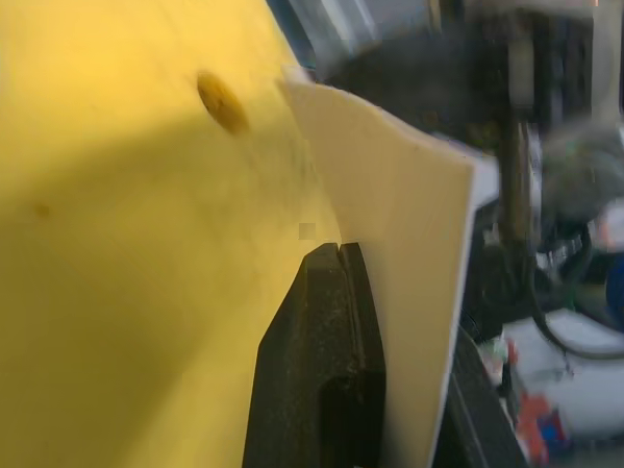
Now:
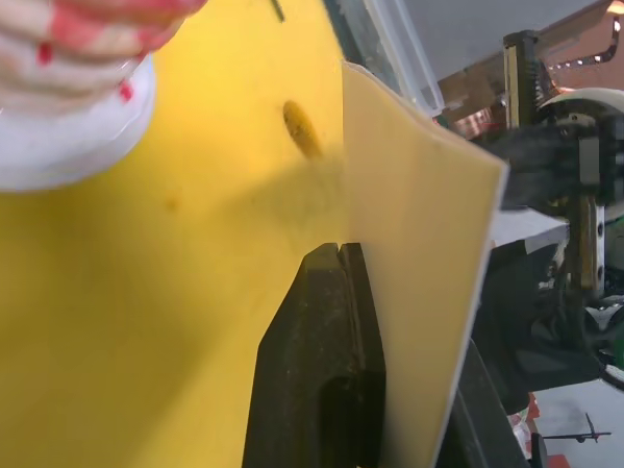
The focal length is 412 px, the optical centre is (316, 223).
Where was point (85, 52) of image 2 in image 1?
out of view
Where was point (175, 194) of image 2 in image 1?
[47, 195]
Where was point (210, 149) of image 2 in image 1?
[96, 136]
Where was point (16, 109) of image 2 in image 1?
out of view
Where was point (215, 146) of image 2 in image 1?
[103, 132]
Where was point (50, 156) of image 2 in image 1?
out of view
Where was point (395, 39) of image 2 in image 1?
out of view
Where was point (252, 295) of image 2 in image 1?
[165, 300]
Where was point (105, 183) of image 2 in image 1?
out of view
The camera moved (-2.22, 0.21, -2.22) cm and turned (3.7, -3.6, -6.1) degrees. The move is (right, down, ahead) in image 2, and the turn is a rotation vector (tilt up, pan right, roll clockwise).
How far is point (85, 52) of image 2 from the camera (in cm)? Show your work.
Match in image 1: out of view, so can't triangulate
Depth by eye ≈ 9.2 cm
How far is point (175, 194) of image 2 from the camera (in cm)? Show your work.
Match in image 1: (47, 195)
Lens distortion: small
With the camera's turn undone = (47, 195) rotated by (-3.7, 3.6, 6.1) degrees = (86, 196)
Shift in x = 86 − 175 = -89 px
Pixels from centre = 86 − 316 = -230 px
Depth = (focal length × move right − pixels from centre × move ahead) ÷ shift = (412 × (-2.22) − (-230) × (-2.22)) ÷ (-89) = (-914.64 − 510.6) ÷ (-89) = -1425.24 ÷ (-89) = 16.0 cm
